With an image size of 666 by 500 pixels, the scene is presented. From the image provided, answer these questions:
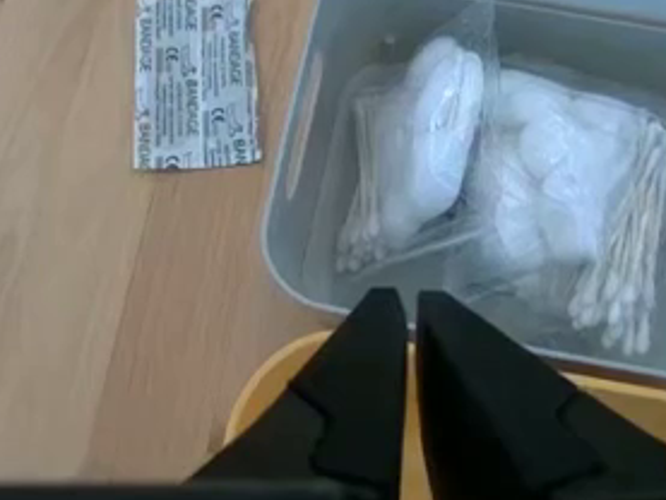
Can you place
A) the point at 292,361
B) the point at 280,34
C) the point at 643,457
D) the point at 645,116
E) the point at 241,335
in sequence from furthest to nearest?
the point at 280,34 → the point at 241,335 → the point at 645,116 → the point at 292,361 → the point at 643,457

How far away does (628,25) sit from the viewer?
0.961ft

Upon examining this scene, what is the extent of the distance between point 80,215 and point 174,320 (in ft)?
0.208

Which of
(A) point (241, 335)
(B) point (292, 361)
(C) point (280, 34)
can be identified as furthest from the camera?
(C) point (280, 34)

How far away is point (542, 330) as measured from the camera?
28.2 cm

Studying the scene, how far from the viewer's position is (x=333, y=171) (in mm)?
309

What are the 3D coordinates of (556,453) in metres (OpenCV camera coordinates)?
(0.018, 0.016, 0.064)

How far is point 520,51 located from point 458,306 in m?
0.232

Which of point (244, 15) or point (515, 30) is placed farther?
point (244, 15)

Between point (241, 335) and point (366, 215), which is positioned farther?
point (241, 335)

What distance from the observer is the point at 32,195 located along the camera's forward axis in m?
0.341

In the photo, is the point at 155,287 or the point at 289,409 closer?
the point at 289,409

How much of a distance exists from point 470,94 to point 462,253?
0.057 metres

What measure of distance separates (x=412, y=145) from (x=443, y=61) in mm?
35

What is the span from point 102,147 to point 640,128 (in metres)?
0.226

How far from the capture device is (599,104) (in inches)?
11.44

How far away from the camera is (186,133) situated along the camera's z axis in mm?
346

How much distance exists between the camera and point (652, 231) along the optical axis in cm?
28.5

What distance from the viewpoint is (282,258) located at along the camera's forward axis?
26.0 centimetres

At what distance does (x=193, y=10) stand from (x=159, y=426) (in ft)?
0.618

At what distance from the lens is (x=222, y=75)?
35.3cm

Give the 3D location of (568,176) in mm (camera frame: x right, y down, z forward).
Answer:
(84, -27, 277)

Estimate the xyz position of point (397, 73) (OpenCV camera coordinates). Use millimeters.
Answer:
(26, -72, 312)
